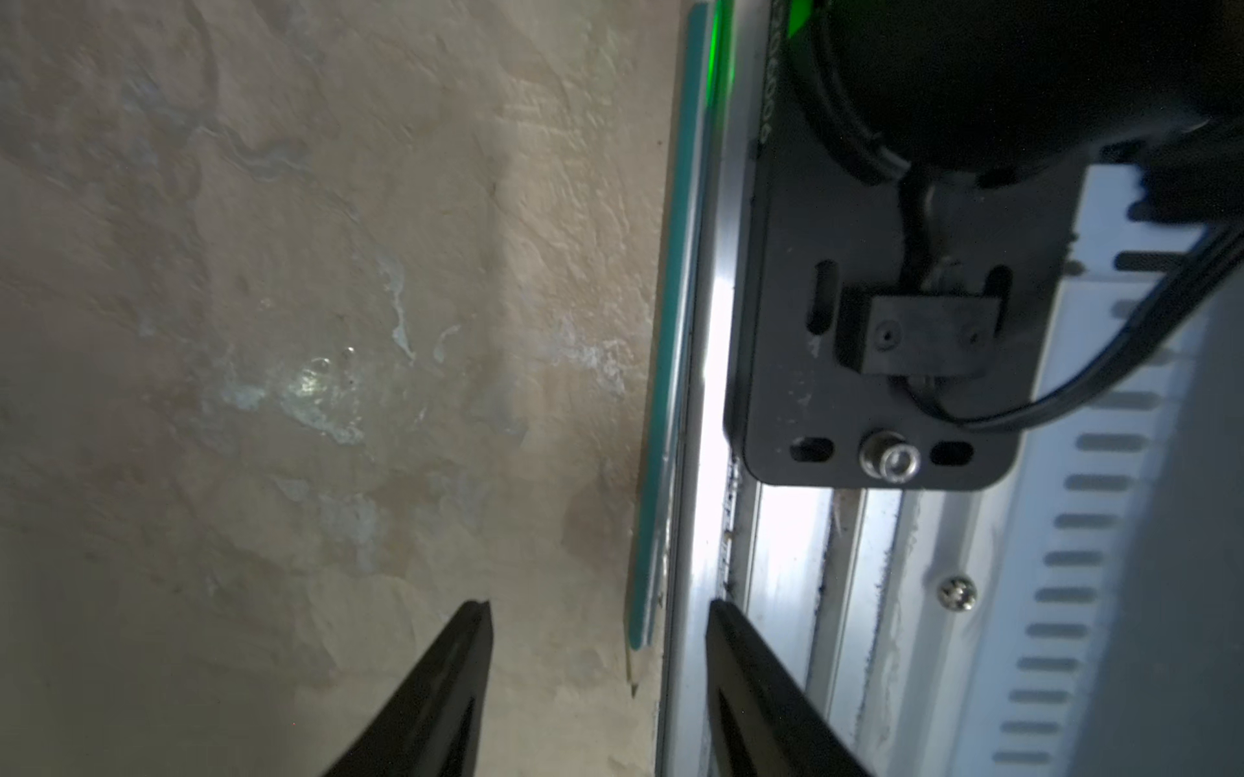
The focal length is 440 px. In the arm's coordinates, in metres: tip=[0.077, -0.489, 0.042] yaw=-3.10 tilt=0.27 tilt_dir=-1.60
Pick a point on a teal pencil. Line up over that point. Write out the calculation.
Teal pencil: pixel (663, 404)
Spot straight below the gripper: (606, 554)
Error right in the picture ≈ 0.015 m
Error up in the picture ≈ 0.040 m
Picture right, in the arm's axes = (cos(yaw), sin(yaw)) = (cos(-3.10), sin(-3.10)) = (-0.999, -0.042)
Picture up, in the arm's axes = (-sin(yaw), cos(yaw)) = (0.042, -0.999)
Move = error right * picture right + error up * picture up = 0.015 * (-0.999, -0.042) + 0.040 * (0.042, -0.999) = (-0.013, -0.041) m
Goal = tip + move = (0.077, -0.489) + (-0.013, -0.041) = (0.064, -0.530) m
Length of the move = sqrt((-0.013)^2 + (-0.041)^2) = 0.043 m
Already lined up (within 0.02 m)? 0.043 >= 0.02, so no
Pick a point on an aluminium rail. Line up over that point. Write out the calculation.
Aluminium rail: pixel (713, 336)
Spot straight below the gripper: (606, 554)
Error right in the picture ≈ 0.027 m
Error up in the picture ≈ 0.057 m
Picture right, in the arm's axes = (cos(yaw), sin(yaw)) = (cos(-3.10), sin(-3.10)) = (-0.999, -0.042)
Picture up, in the arm's axes = (-sin(yaw), cos(yaw)) = (0.042, -0.999)
Move = error right * picture right + error up * picture up = 0.027 * (-0.999, -0.042) + 0.057 * (0.042, -0.999) = (-0.025, -0.058) m
Goal = tip + move = (0.077, -0.489) + (-0.025, -0.058) = (0.052, -0.547) m
Length of the move = sqrt((-0.025)^2 + (-0.058)^2) = 0.063 m
Already lined up (within 0.02 m)? 0.063 >= 0.02, so no
